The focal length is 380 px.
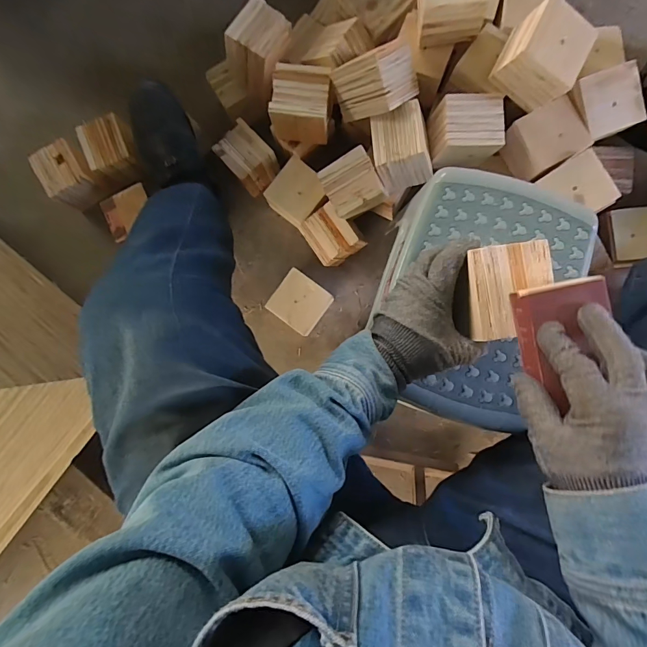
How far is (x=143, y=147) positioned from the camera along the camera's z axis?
72.7 cm

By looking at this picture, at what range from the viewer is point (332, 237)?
0.70 meters

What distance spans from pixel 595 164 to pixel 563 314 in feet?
1.33

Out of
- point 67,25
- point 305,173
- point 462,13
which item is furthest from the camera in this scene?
point 67,25

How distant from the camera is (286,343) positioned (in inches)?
31.24

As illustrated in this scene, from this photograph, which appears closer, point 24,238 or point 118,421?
point 118,421

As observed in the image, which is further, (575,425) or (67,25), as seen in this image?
(67,25)

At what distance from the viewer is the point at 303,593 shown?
19.5cm

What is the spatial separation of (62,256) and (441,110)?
0.90 m

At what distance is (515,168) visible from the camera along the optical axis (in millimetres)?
664

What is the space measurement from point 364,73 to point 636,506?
2.052 feet

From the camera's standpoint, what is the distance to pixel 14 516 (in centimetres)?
70.1

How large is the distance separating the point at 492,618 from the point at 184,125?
0.82 meters

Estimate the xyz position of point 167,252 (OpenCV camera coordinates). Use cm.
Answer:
(-18.9, -8.6, 46.1)

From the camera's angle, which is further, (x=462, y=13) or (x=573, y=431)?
(x=462, y=13)

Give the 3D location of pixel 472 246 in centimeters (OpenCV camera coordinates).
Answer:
(15.4, -8.0, 39.3)

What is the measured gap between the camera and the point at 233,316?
0.46 m

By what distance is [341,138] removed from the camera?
2.406 ft

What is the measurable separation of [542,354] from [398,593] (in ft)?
0.76

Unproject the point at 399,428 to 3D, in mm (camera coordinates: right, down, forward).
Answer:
(160, 221, 798)

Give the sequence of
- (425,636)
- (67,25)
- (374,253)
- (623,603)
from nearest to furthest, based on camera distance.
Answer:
1. (425,636)
2. (623,603)
3. (374,253)
4. (67,25)

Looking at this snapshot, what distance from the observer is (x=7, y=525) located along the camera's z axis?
2.288 ft

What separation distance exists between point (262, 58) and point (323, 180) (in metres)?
0.23
